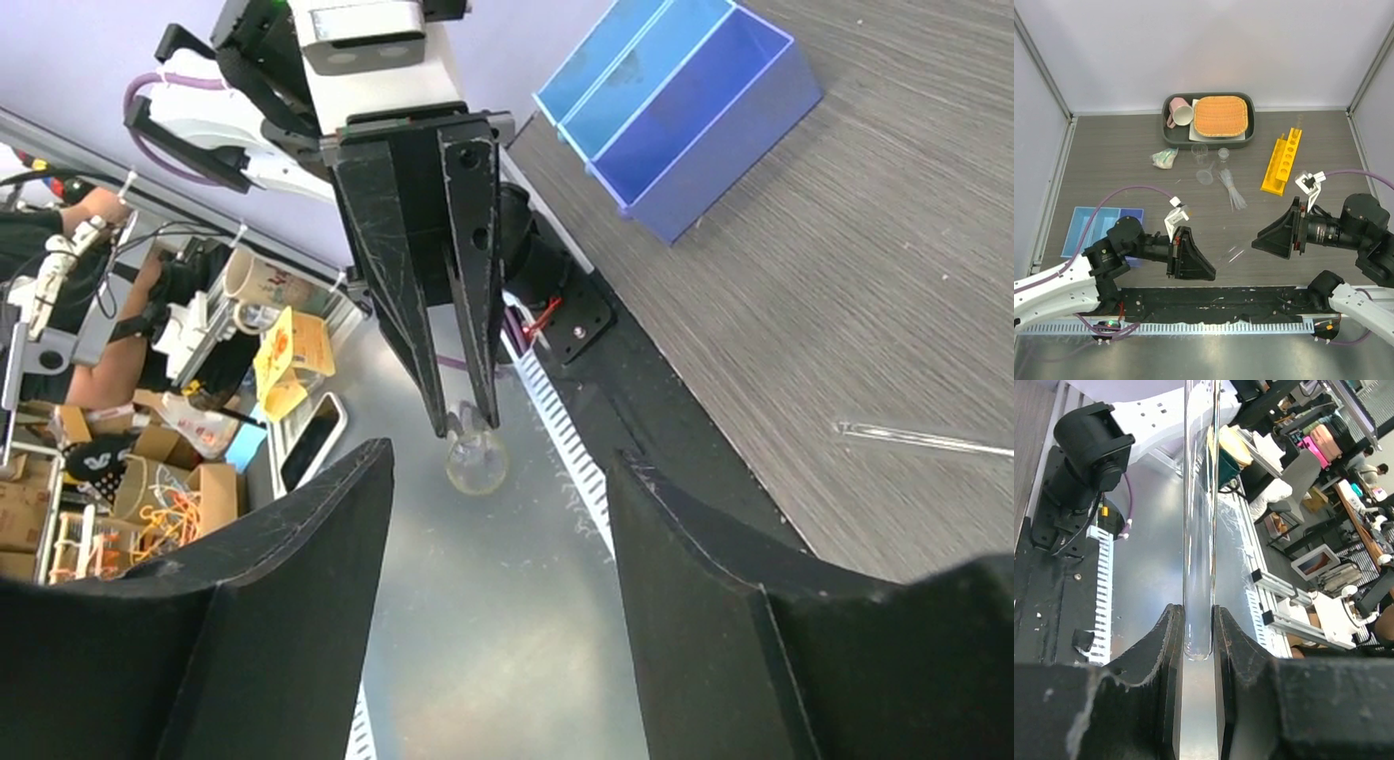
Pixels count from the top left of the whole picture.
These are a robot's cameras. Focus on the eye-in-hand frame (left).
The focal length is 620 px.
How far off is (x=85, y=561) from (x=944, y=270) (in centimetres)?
345.9

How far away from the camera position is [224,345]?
143.5cm

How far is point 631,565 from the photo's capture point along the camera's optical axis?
116 mm

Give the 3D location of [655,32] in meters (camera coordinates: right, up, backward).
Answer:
(0.131, 0.312, -0.553)

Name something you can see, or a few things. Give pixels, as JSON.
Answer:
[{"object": "thin glass tube", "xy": [919, 439]}]

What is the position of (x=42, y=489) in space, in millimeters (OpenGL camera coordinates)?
(-2797, -663, -3673)

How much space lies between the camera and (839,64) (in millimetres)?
485

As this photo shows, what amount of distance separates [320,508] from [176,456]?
373.9cm

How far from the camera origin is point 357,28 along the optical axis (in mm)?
200

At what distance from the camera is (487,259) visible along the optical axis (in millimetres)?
259

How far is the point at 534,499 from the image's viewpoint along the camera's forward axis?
22.44 inches

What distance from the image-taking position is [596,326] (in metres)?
0.574

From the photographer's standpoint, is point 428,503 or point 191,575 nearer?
point 191,575

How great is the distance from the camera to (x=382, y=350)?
0.834m

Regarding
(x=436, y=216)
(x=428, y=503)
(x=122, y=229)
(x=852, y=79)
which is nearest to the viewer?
(x=436, y=216)

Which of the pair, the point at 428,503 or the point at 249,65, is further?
the point at 428,503

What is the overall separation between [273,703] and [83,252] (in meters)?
0.823

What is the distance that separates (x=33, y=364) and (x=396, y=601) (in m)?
0.513
